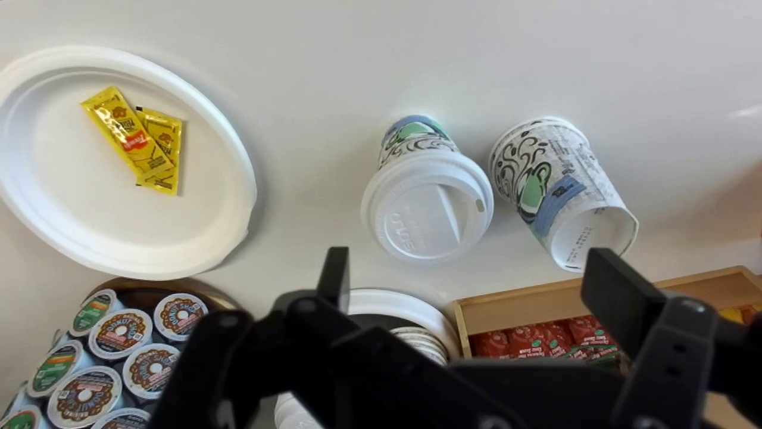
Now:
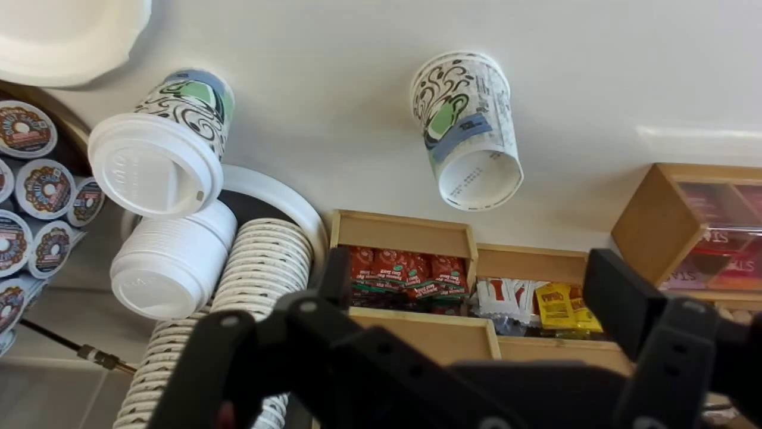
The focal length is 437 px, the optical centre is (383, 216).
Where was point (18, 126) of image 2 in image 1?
[180, 314]
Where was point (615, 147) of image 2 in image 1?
[725, 150]
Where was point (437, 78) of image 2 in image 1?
[512, 155]
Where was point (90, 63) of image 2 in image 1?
[221, 246]
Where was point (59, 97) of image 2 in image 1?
[204, 279]
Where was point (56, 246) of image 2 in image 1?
hidden
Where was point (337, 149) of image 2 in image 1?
hidden
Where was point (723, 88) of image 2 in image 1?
out of view
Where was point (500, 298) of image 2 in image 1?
hidden
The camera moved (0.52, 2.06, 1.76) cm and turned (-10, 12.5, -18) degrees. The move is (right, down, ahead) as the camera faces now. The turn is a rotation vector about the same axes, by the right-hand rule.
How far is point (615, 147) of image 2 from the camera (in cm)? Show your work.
Same point in image 1: (725, 150)
Lens distortion: small
Without the rotation = (725, 150) rotated by (10, -12.5, 18) degrees = (612, 169)
Shift in y = 169 - 147 = 22 px
Pixels from centre = 169 - 216 = -47 px
Depth = (focal length * move down - pixels from centre * move ahead) / shift = (437 * 2.06 - (-47) * 1.76) / 22 = (900.22 - (-82.72)) / 22 = 982.94 / 22 = 44.7 cm
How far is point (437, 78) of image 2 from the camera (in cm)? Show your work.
Same point in image 1: (512, 155)
Lens distortion: small
Without the rotation = (512, 155) rotated by (10, -12.5, 18) degrees = (441, 108)
Shift in y = 108 - 78 = 30 px
Pixels from centre = 108 - 216 = -108 px
Depth = (focal length * move down - pixels from centre * move ahead) / shift = (437 * 2.06 - (-108) * 1.76) / 30 = (900.22 - (-190.08)) / 30 = 1090.3 / 30 = 36.3 cm
